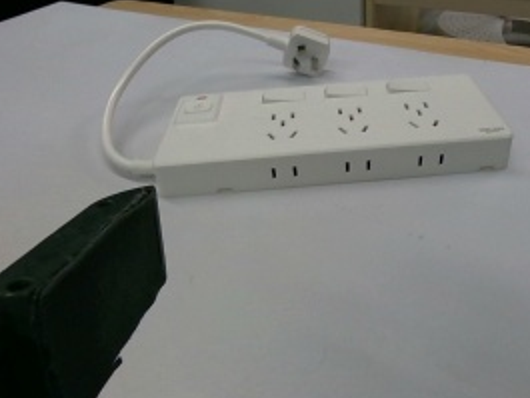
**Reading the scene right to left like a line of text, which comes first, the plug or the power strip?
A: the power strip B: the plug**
A

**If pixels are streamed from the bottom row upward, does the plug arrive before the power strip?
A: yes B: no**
B

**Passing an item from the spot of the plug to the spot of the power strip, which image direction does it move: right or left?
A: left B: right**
B

